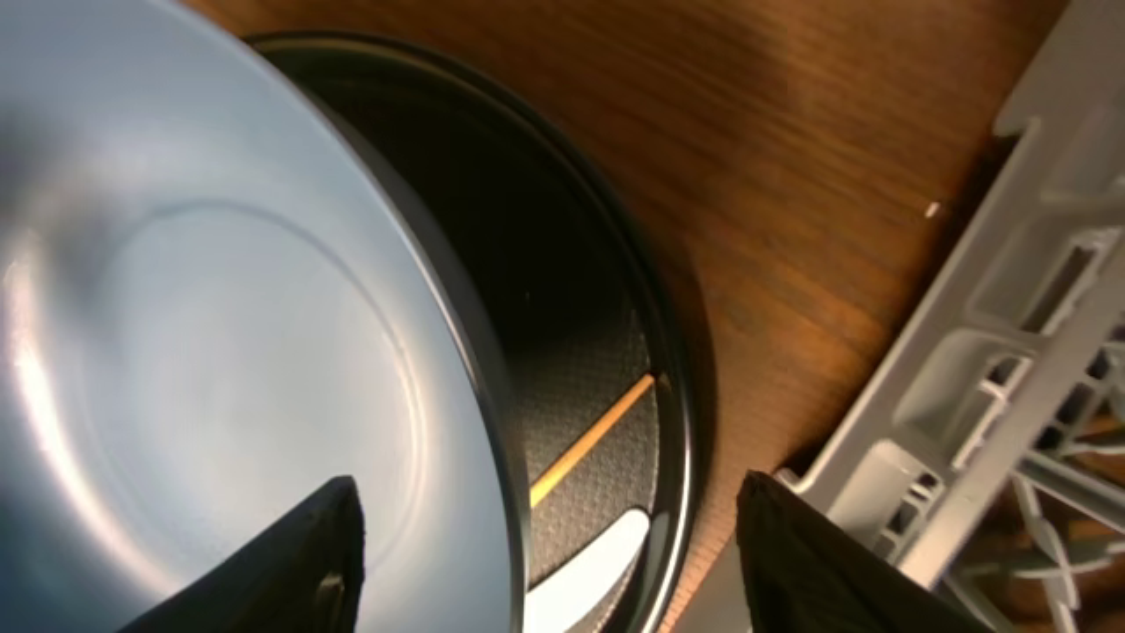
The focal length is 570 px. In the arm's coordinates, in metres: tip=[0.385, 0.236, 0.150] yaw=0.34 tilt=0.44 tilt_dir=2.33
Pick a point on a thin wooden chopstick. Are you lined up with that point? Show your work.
Thin wooden chopstick: at (549, 480)
Where the gripper would land: (627, 386)
Error right in the picture ≈ -0.035 m
Error up in the picture ≈ -0.044 m
Picture right, in the arm's axes = (cos(yaw), sin(yaw)) = (cos(0.34), sin(0.34)) = (0.943, 0.333)
Picture up, in the arm's axes = (-sin(yaw), cos(yaw)) = (-0.333, 0.943)
Move = error right × picture right + error up × picture up = -0.035 × (0.943, 0.333) + (-0.044) × (-0.333, 0.943) = (-0.018, -0.053) m
New position = tip + move = (0.385, 0.236) + (-0.018, -0.053) = (0.367, 0.183) m
Distance to move = √((-0.018)² + (-0.053)²) = 0.056 m
Lined up (within 0.02 m)? 0.056 ≥ 0.02, so no
